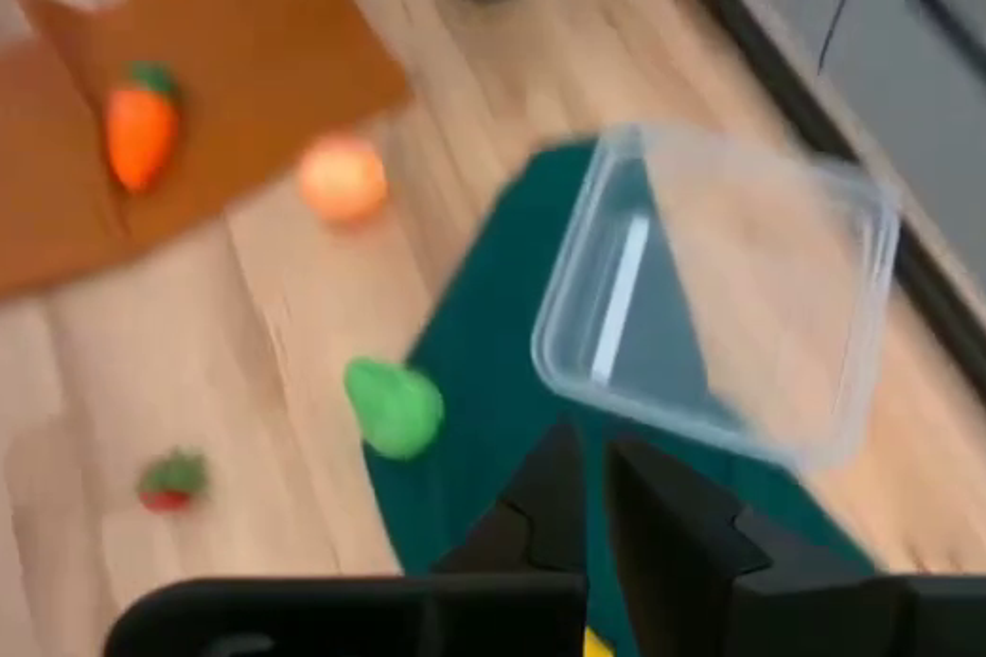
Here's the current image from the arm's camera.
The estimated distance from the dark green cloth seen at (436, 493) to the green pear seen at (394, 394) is 6 cm.
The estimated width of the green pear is 5 cm.
